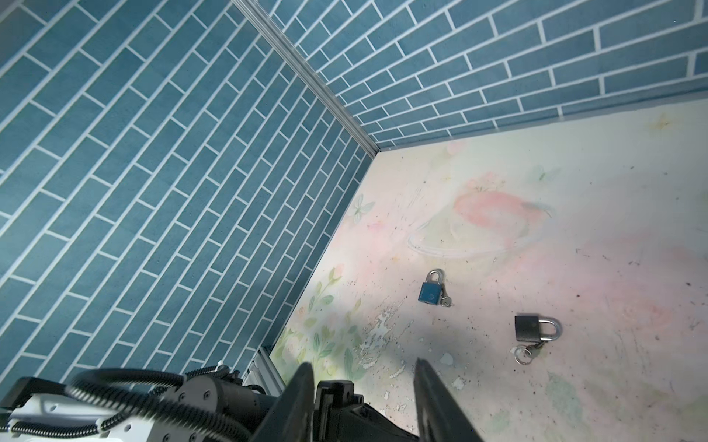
camera-to-pixel x=218, y=218 distance: 66 centimeters.
pixel x=291, y=115 farther than pixel x=578, y=287 by: 41 centimeters.
closest to lens, pixel x=513, y=333 or pixel x=204, y=283: Pixel x=513, y=333.
